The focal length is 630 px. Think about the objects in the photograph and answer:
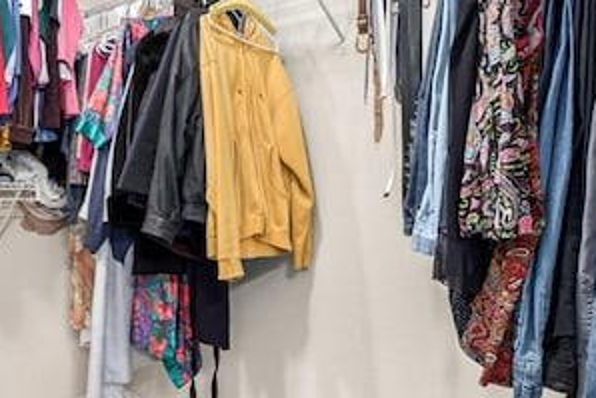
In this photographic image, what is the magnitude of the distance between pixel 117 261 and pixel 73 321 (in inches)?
28.3

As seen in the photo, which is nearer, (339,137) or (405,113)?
(405,113)

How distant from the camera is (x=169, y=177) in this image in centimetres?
178

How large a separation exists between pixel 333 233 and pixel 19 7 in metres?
1.34

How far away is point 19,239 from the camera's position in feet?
8.44

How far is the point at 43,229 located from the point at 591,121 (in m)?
2.20

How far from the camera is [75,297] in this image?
106 inches

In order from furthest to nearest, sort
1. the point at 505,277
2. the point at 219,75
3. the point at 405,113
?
1. the point at 219,75
2. the point at 405,113
3. the point at 505,277

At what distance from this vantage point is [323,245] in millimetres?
2078

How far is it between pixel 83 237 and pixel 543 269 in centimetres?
168

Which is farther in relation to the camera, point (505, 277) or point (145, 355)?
point (145, 355)

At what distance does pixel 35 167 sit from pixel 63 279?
0.58 m

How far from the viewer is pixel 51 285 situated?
8.85ft

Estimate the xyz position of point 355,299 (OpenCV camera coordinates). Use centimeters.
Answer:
(16, 31, 199)

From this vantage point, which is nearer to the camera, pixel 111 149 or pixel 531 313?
pixel 531 313

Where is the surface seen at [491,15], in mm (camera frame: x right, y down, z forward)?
(341, -335, 1200)

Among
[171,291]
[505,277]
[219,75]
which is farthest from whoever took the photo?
[171,291]

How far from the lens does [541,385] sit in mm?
1134

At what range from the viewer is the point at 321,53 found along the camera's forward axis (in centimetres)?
207

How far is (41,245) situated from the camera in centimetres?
265

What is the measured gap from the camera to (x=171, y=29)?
1927 millimetres

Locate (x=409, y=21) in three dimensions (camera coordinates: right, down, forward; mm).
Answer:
(250, -419, 1520)

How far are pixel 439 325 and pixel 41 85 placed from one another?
1.53 meters
